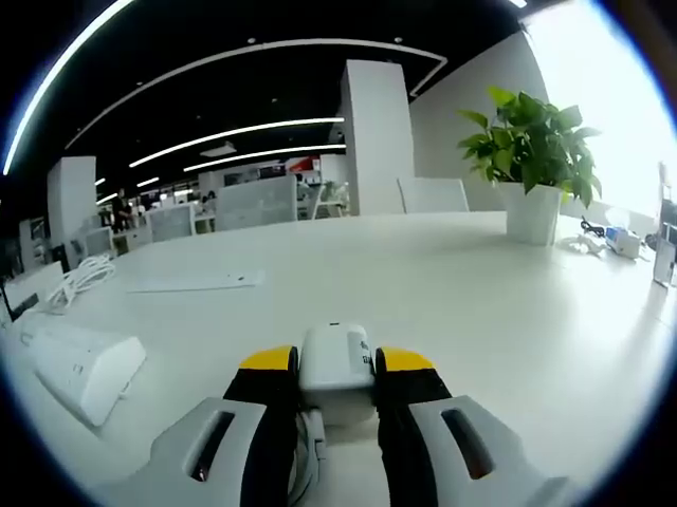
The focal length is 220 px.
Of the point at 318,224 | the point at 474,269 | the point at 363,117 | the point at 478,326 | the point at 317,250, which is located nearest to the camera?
the point at 478,326

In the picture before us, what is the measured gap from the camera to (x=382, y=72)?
1.929 m

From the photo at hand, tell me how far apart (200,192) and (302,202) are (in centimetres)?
323.1

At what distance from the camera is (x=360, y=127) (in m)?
2.133

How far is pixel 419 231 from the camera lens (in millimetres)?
550

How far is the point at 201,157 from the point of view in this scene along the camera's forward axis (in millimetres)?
3647

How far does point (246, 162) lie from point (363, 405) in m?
4.648

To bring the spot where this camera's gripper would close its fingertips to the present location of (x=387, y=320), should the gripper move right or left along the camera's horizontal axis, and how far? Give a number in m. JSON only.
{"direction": "right", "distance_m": 0.032}

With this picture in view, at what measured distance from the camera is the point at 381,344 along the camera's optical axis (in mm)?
154

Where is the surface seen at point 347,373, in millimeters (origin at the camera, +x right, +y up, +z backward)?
(4, -49, -81)

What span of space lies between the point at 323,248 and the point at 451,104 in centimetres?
231.2

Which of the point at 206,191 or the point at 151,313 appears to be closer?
the point at 151,313

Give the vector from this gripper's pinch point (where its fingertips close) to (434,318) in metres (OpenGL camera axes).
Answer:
(0.074, -0.004, -0.050)

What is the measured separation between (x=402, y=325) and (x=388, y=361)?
0.315 feet

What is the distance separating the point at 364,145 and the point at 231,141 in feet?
9.869

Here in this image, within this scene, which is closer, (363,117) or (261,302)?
(261,302)

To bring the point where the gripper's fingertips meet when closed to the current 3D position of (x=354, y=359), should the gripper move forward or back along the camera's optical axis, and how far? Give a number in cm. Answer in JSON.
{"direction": "back", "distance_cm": 3.8}

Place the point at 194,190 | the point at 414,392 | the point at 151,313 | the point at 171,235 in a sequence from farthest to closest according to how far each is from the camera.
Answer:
the point at 194,190 > the point at 171,235 > the point at 151,313 > the point at 414,392

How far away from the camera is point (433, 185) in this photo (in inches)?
43.05

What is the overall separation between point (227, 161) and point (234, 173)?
34.1cm

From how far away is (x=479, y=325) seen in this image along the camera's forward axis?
15.4cm

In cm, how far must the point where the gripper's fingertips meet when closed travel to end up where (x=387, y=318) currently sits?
6.9

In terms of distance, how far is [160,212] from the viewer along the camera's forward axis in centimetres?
129.2

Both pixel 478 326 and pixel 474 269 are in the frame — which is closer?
pixel 478 326

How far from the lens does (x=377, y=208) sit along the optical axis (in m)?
2.399

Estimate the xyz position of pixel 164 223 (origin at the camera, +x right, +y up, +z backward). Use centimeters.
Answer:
(-134.6, 21.9, -133.5)

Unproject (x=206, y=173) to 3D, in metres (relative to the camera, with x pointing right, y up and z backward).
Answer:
(-2.675, 1.591, -3.781)
